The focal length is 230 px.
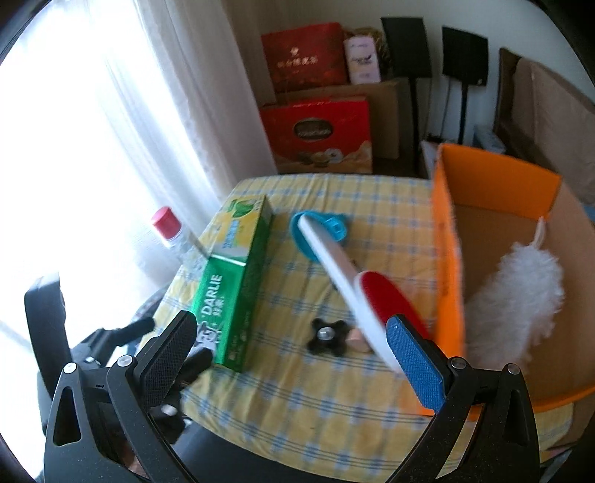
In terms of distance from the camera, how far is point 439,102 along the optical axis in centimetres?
67.4

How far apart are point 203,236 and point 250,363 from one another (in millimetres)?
230

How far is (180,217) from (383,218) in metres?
0.43

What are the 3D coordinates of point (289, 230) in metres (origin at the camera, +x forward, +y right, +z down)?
(0.319, -0.003, -0.024)

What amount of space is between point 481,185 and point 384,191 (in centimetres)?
15.5

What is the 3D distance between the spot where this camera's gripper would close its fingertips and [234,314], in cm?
9.9

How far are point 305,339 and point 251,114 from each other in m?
0.50

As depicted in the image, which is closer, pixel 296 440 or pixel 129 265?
pixel 296 440

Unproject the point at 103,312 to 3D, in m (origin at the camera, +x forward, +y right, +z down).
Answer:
(0.379, -0.434, 0.150)

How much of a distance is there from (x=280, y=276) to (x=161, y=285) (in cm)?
42.5

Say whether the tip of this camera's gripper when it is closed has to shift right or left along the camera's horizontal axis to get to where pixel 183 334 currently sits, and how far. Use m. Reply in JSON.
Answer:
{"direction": "left", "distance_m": 0.049}

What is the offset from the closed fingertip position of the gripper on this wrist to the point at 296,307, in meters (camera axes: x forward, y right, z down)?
(0.111, 0.005, 0.029)

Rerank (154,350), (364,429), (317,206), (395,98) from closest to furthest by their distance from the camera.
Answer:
(154,350) → (364,429) → (317,206) → (395,98)

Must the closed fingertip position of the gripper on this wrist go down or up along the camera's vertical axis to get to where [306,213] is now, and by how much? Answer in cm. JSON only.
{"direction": "up", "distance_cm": 7.4}

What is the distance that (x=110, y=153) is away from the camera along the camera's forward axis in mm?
303

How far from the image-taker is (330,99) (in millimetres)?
525

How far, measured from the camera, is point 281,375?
194mm

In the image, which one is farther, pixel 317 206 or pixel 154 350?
pixel 317 206

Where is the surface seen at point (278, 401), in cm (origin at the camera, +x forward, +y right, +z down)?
(17.7, -1.2, 14.3)

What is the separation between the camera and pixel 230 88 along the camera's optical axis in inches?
16.22

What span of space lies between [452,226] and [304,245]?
0.17 m

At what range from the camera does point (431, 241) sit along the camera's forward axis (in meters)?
0.25

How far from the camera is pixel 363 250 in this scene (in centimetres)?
26.7

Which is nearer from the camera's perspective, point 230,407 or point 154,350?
point 154,350

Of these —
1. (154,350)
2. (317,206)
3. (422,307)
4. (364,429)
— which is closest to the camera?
(154,350)

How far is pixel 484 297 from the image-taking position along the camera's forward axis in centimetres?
18.1

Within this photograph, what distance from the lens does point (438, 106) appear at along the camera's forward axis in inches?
27.25
